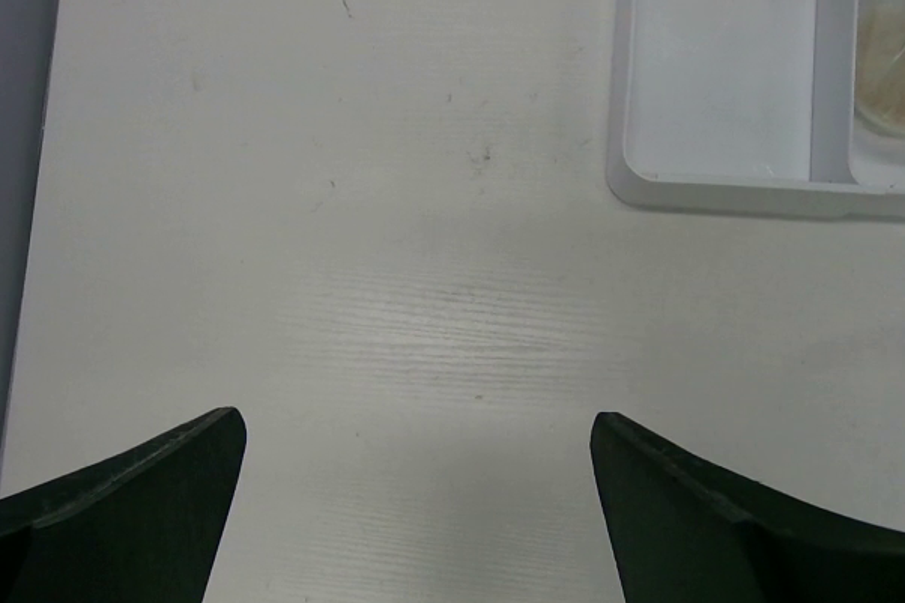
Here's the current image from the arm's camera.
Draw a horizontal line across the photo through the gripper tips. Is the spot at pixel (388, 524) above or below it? The spot at pixel (388, 524) appears below the gripper tips in the photo.
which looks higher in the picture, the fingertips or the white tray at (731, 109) The white tray at (731, 109) is higher in the picture.
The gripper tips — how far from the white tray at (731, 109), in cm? I estimate 31.0 centimetres.
